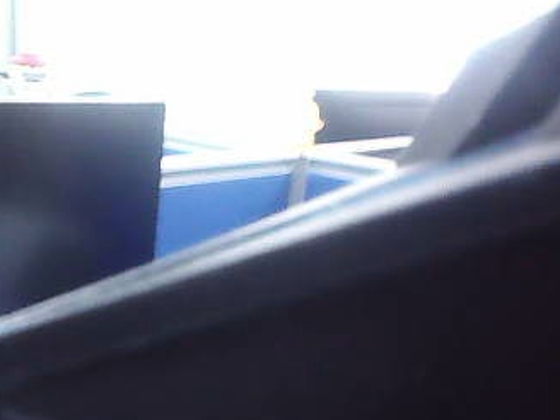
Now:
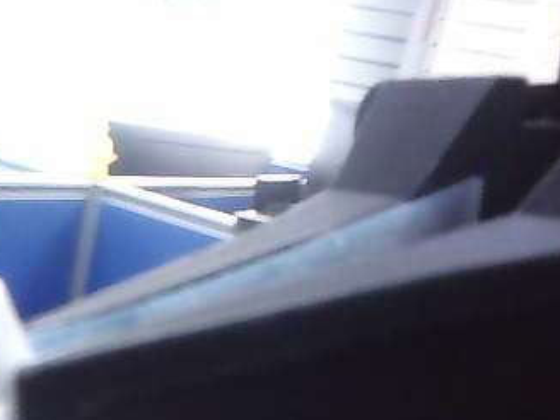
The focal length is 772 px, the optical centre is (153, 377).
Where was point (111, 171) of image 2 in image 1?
[318, 140]
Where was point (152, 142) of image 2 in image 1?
[359, 106]
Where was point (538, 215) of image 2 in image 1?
moved
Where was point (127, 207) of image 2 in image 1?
[336, 175]
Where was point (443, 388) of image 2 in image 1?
moved
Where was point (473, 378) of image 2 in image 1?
moved
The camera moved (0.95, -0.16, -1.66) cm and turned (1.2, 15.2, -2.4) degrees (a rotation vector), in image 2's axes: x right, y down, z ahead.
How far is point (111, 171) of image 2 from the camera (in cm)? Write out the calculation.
Same point in image 1: (318, 140)
Lens distortion: small
Corrected for the turn = (318, 140) rotated by (-1.2, -15.2, 2.4) degrees = (120, 165)
Parallax in x = 120 - 111 = 9 px, too small to triangulate
Depth ≈ 116.8 cm
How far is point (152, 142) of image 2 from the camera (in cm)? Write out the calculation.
Same point in image 1: (359, 106)
Lens distortion: small
Corrected for the turn = (359, 106) rotated by (-1.2, -15.2, 2.4) degrees = (159, 138)
Parallax in x = 159 - 152 = 7 px, too small to triangulate
Depth ≈ 122.5 cm
